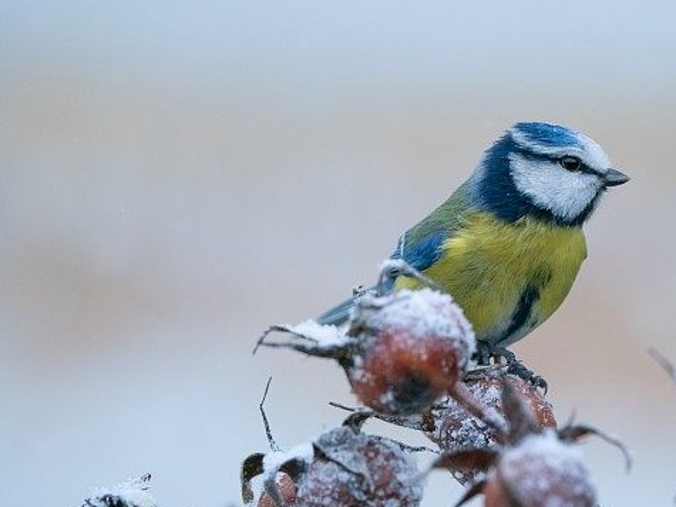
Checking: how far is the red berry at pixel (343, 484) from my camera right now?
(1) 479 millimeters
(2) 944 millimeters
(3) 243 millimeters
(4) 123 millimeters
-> 1
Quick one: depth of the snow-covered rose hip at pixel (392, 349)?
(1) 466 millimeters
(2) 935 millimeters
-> 1
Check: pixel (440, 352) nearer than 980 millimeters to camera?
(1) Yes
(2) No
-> 1
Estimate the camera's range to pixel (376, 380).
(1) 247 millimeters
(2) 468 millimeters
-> 2
